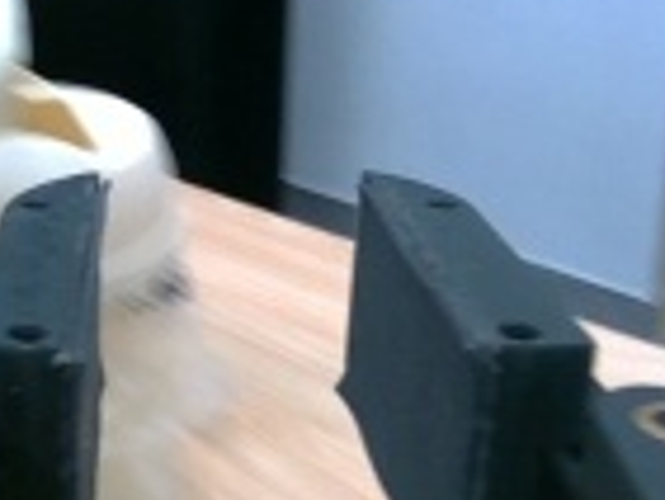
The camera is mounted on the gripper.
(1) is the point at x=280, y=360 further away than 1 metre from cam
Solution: No
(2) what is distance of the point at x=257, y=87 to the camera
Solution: 1.77 metres
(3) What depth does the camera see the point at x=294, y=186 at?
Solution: 2.11 metres
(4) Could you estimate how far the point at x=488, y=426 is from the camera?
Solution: 0.08 metres
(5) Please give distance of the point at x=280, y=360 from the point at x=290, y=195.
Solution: 1.59 metres
